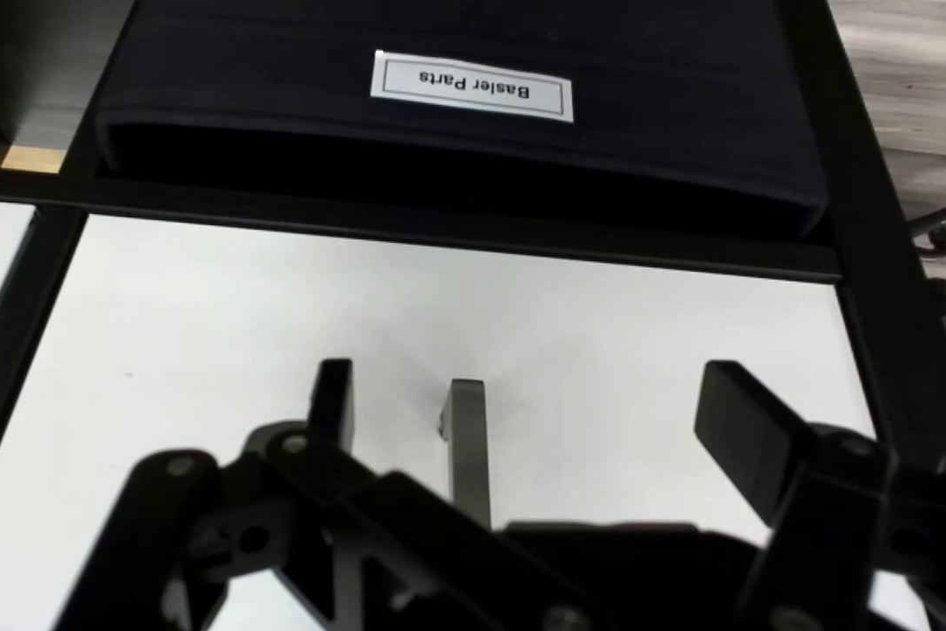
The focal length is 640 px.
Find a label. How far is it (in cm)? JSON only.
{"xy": [421, 80], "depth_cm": 28.5}
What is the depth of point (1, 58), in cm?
65.4
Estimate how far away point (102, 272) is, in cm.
27.2
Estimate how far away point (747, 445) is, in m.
0.138
